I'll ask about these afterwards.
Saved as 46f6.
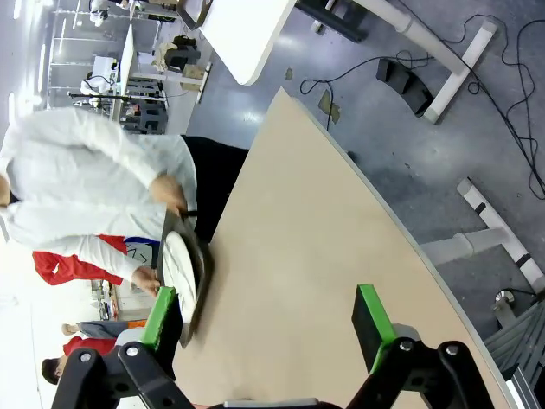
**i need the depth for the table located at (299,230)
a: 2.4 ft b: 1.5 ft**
b

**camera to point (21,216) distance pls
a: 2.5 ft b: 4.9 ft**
a

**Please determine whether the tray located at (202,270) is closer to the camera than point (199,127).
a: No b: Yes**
b

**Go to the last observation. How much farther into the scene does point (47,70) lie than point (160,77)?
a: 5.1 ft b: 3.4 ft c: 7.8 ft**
b

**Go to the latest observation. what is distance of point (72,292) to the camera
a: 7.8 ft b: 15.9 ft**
b

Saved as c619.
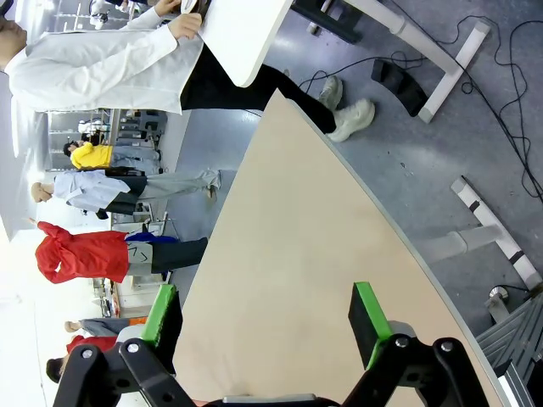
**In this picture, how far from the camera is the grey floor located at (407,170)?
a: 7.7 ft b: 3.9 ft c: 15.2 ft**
b

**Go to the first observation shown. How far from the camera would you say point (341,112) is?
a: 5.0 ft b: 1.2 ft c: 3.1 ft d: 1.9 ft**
a

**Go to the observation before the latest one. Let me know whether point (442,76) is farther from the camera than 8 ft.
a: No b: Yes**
a

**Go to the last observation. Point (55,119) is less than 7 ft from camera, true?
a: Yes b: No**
b

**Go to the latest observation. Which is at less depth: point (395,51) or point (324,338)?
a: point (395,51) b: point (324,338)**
b

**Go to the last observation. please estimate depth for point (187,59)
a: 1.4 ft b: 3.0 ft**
b

